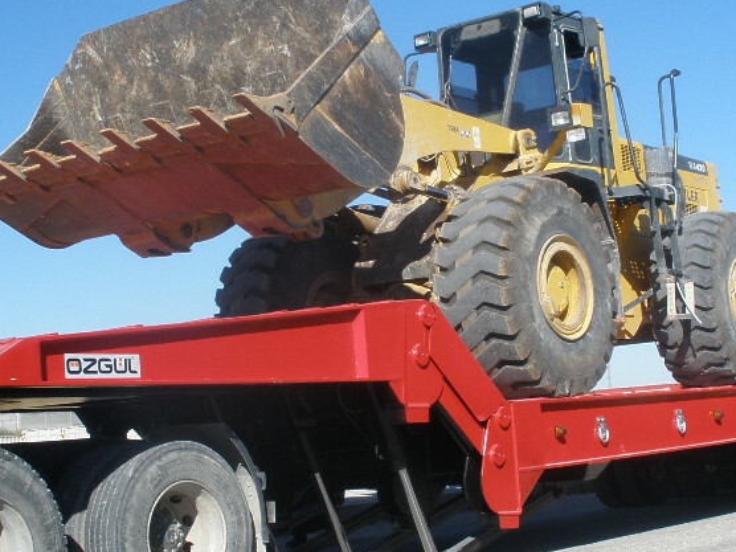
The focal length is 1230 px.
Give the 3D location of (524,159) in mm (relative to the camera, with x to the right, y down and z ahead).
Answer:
(1206, -896, 9370)

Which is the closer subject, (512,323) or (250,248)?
(512,323)

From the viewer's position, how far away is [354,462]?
841 cm

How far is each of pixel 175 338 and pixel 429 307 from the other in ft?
5.48

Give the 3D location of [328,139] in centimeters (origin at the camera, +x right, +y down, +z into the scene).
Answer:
(-22, -78, 708)

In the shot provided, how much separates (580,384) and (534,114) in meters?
2.47

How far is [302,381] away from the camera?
6.81 meters

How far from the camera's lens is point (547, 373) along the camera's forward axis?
8.20 meters

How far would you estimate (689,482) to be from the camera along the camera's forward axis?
12888 mm

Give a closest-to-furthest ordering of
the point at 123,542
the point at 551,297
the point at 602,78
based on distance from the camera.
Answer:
the point at 123,542 → the point at 551,297 → the point at 602,78

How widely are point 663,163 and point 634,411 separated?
9.77 feet

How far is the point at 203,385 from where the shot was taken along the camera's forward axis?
661 centimetres

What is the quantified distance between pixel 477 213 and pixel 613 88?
9.69 feet

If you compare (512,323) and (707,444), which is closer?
(512,323)

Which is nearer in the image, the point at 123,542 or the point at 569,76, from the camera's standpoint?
the point at 123,542

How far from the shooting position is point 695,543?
9.26 m

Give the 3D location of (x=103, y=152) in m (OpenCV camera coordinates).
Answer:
(-1.54, -0.72, 7.31)

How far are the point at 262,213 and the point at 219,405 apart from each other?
1196mm

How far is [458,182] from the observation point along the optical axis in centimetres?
899

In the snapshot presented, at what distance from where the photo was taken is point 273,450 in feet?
26.9

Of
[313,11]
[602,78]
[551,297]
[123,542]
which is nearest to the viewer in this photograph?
[123,542]

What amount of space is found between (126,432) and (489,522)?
2.54 meters

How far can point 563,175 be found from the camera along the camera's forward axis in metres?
9.40
